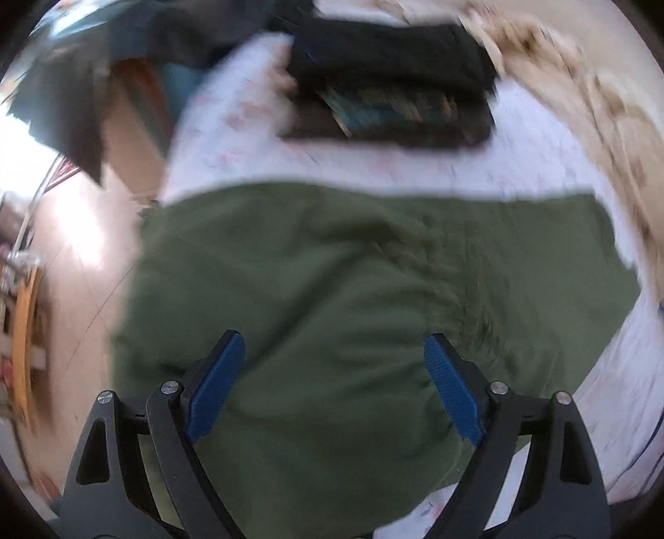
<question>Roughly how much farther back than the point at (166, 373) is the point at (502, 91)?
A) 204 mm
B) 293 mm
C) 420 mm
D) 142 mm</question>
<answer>B</answer>
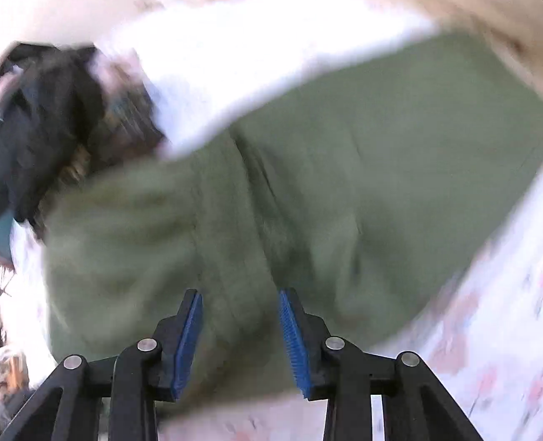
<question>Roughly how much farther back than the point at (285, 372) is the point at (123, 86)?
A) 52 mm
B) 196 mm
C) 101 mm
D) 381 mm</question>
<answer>C</answer>
